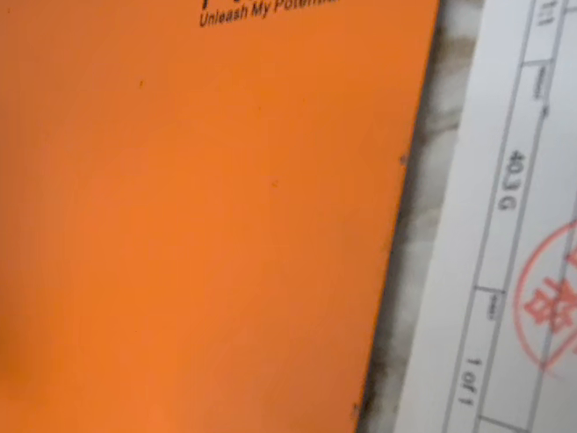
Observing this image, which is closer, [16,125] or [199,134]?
[199,134]

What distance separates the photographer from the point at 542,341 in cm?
9.1

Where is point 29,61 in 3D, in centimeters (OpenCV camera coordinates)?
(-9.0, -4.9, 20.2)

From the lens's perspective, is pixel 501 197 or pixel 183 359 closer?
pixel 501 197

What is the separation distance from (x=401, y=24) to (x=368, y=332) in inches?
2.10

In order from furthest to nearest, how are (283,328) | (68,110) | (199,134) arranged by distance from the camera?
(68,110) > (199,134) > (283,328)

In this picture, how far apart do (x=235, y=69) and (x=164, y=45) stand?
0.095ft

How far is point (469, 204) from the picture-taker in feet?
0.34

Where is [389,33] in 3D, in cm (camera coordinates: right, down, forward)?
(1.8, -3.1, 11.8)

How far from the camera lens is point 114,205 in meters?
0.16

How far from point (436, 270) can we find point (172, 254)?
0.07 metres

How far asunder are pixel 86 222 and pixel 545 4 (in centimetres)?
12.1

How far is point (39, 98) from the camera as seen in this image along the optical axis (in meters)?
0.19

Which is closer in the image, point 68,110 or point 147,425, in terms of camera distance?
point 147,425

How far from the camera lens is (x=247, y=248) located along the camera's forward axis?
12.9 cm

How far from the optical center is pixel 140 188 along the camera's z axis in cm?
15.5

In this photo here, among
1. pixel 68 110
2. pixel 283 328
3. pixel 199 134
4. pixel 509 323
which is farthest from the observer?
pixel 68 110

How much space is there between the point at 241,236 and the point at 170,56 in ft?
0.17

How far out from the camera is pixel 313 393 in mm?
112

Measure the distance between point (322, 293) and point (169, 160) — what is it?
0.187 feet

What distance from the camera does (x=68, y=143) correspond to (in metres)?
0.18

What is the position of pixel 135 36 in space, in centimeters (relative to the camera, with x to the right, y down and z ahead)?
(-4.3, -4.6, 16.7)

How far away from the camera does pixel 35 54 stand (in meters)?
0.20
